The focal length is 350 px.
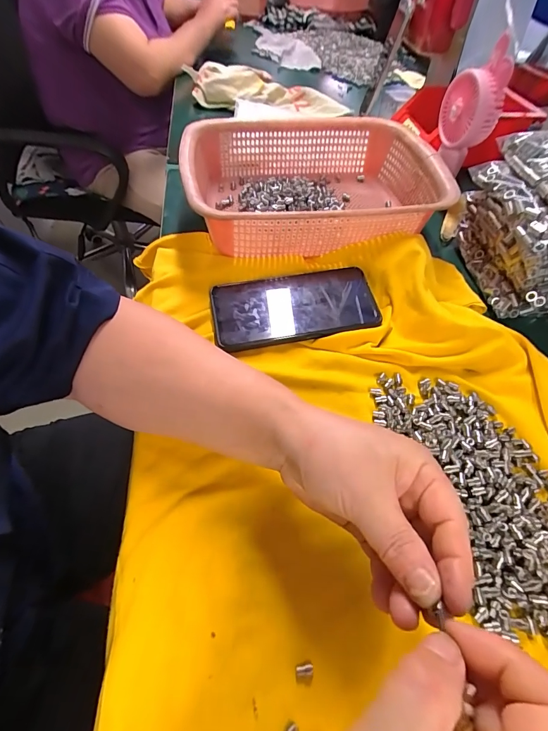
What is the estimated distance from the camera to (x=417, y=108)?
0.569m

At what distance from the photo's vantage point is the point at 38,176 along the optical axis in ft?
3.338

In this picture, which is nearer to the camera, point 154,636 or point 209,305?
point 154,636

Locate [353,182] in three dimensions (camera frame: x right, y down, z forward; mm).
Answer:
(114, -264, 509)

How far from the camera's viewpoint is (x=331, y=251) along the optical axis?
39.7 centimetres

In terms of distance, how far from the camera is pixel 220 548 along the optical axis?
23.9cm

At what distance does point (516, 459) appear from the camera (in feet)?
0.940

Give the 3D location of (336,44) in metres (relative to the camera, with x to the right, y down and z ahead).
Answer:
(0.154, -0.783, 0.864)

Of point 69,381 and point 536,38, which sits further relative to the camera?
point 536,38

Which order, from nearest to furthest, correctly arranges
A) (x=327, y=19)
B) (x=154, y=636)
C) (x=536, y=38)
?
(x=154, y=636) < (x=536, y=38) < (x=327, y=19)

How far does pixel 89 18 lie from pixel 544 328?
0.946 metres

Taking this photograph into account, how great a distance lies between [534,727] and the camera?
0.109 m

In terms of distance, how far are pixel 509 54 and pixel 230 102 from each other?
1.476 ft

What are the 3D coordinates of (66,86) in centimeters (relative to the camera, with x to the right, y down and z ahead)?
(-48.0, -64.5, 81.9)

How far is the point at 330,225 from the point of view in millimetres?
365

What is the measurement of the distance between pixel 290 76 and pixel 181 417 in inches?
38.98

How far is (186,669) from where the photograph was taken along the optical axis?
0.204 meters

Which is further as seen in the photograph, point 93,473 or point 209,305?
point 93,473

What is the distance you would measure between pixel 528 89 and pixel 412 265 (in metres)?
0.633

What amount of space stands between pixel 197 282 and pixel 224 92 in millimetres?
487

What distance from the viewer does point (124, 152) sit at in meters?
0.937

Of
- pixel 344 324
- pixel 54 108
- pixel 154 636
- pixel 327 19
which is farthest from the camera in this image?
pixel 327 19

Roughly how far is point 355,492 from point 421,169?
0.414 m
